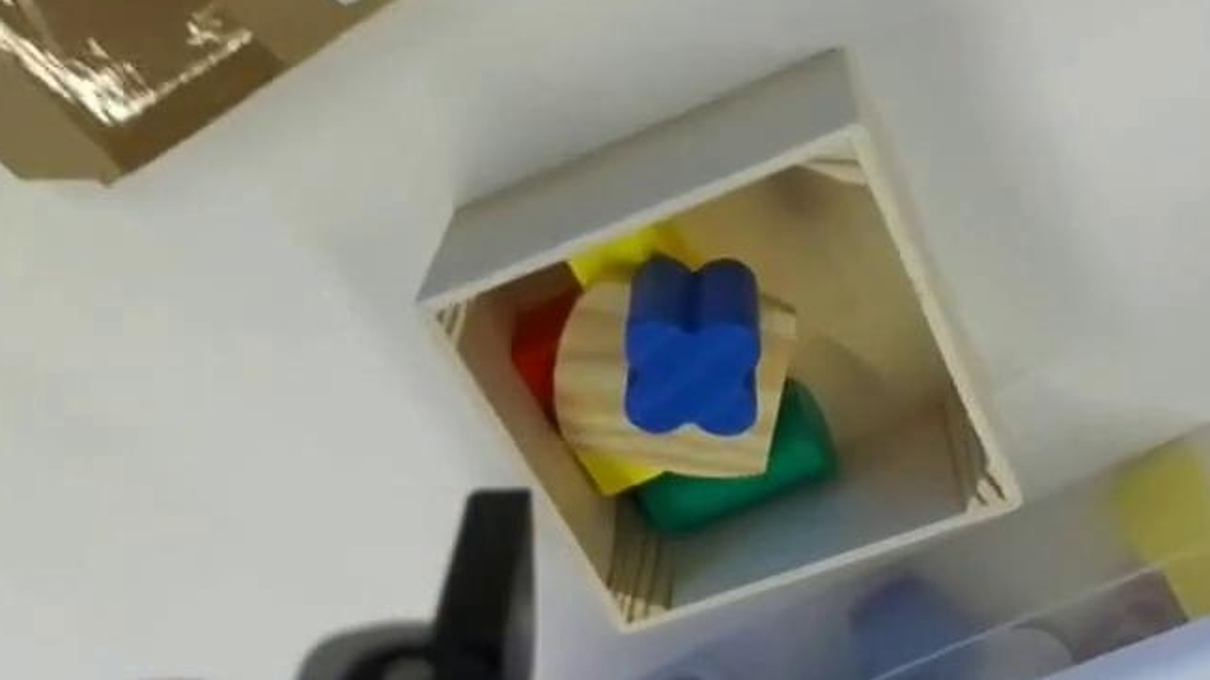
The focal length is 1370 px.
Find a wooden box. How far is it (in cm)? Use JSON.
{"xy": [751, 169], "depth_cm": 35.3}
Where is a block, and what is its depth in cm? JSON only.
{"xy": [684, 505], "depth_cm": 44.8}
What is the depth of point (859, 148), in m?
0.347
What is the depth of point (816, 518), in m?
0.435
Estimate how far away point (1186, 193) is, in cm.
41.5
